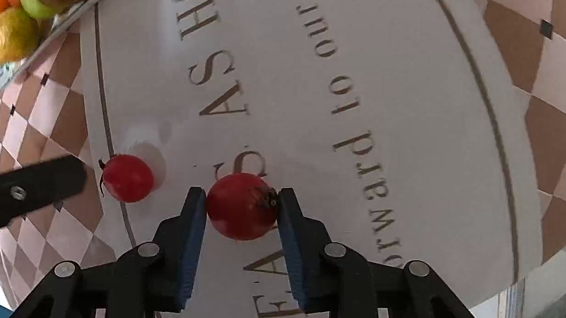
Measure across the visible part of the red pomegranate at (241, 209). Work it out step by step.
Physical size ≈ 3.1 cm
Edges: (237, 172), (245, 240)
Size in pixels = √((245 - 237)² + (240 - 172)²) = 68 px
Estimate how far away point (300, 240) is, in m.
0.080
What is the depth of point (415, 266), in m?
0.062
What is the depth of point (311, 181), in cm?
13.6
